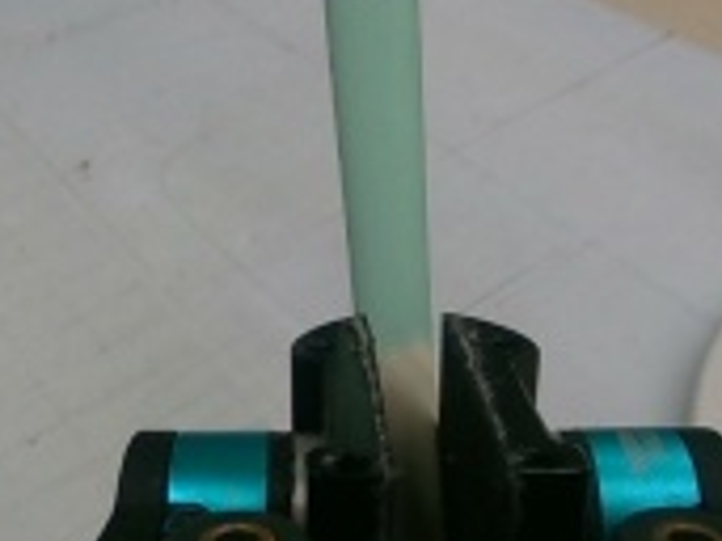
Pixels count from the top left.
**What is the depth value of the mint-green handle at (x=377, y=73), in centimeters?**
Maybe 11.5 cm.

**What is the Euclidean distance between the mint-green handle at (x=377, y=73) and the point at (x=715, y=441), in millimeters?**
Looks like 58 mm.

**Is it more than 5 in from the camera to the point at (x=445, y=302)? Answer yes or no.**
Yes

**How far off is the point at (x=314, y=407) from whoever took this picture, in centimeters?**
Roughly 10.1 cm from the viewpoint.

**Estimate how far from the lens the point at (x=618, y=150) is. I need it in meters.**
0.361 m, roughly.

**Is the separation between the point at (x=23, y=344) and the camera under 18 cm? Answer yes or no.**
No

